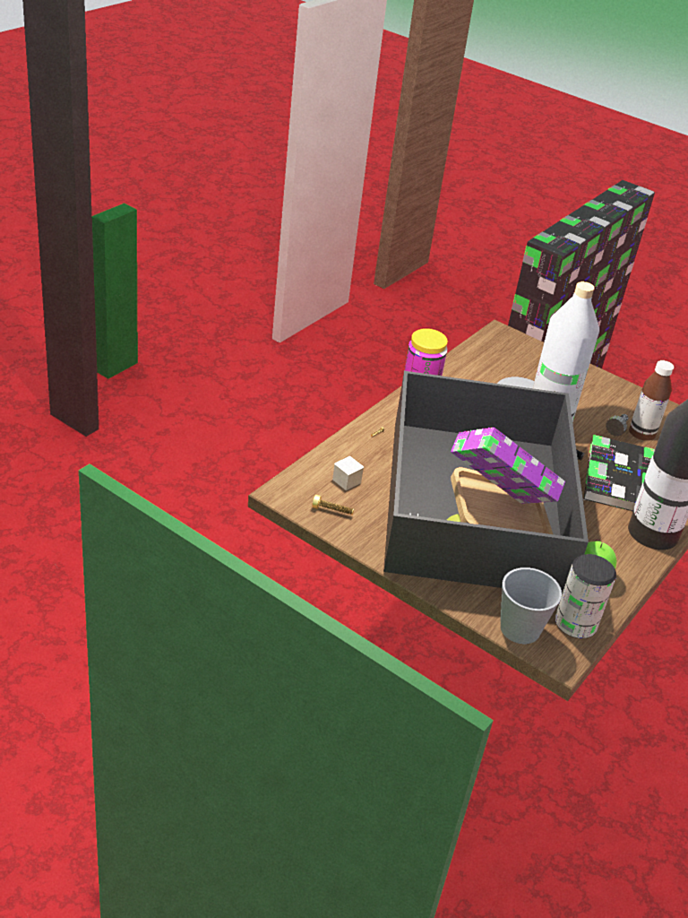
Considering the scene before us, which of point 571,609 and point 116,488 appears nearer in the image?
point 116,488

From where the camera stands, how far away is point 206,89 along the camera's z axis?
5727mm

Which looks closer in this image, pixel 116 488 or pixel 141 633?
pixel 116 488

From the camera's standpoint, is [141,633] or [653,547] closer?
[141,633]

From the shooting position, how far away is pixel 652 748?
2732mm

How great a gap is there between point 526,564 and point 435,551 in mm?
143

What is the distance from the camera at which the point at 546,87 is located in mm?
6294

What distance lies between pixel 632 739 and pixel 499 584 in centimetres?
117.0

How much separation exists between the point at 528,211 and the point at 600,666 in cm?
266.6

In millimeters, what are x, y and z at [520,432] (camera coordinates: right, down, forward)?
(328, -49, 2085)

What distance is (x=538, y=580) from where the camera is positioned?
5.604 ft

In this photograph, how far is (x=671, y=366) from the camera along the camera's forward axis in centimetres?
207.3

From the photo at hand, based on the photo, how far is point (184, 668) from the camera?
157.3cm

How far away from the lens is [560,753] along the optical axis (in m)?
2.69

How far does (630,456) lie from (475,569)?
0.47 meters

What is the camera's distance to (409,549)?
175.5cm

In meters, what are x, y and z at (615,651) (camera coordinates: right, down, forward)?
(0.718, 0.508, 2.971)
